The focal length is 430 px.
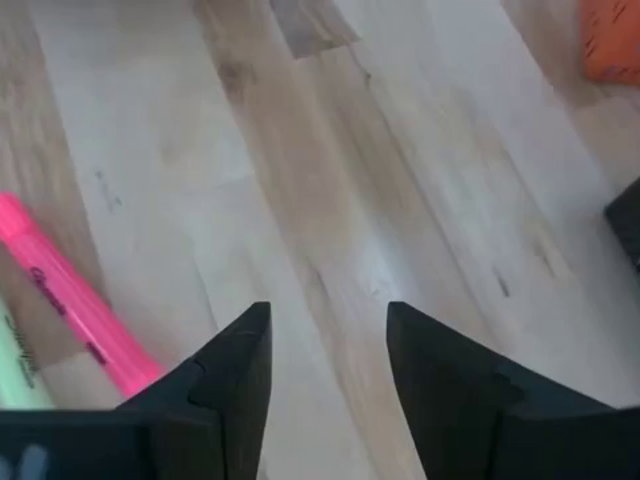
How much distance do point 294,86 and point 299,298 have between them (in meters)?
0.117

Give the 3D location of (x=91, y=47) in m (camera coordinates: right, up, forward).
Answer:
(-0.128, 0.108, 0.233)

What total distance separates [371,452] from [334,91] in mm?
183

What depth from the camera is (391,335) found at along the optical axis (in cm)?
10.3

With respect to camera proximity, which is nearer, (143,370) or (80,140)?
(143,370)

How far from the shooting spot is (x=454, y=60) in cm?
25.2

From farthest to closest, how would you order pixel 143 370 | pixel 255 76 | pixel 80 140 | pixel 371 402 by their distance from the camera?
pixel 255 76 > pixel 80 140 > pixel 371 402 > pixel 143 370

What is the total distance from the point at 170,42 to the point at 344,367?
0.199 meters

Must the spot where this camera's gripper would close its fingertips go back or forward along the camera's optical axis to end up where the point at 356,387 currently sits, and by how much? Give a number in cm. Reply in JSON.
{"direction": "forward", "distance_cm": 8.9}

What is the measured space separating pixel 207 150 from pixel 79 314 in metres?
0.101

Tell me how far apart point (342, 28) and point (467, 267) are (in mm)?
152

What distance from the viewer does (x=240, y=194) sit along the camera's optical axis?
21.8 cm

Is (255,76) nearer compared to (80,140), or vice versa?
(80,140)

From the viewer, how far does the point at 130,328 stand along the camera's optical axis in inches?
7.64

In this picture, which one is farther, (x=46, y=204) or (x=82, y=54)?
(x=82, y=54)

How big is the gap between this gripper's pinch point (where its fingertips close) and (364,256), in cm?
10.8

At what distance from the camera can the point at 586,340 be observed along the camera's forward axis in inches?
8.47

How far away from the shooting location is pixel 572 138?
0.246m

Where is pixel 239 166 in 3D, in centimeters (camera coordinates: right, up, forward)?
(-4.2, 3.8, 22.2)

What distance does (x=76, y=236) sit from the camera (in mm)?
203

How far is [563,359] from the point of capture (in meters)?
0.212

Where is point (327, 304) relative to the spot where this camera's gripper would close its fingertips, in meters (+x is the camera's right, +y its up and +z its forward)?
(0.001, -0.011, 0.097)

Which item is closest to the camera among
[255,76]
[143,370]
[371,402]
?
[143,370]

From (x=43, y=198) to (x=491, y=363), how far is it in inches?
8.58

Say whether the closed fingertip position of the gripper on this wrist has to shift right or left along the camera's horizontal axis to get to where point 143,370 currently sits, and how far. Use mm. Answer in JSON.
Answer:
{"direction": "left", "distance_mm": 76}

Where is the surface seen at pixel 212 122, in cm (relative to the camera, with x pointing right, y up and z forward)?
(-5.8, 6.3, 22.7)

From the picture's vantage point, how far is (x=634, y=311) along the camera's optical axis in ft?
0.727
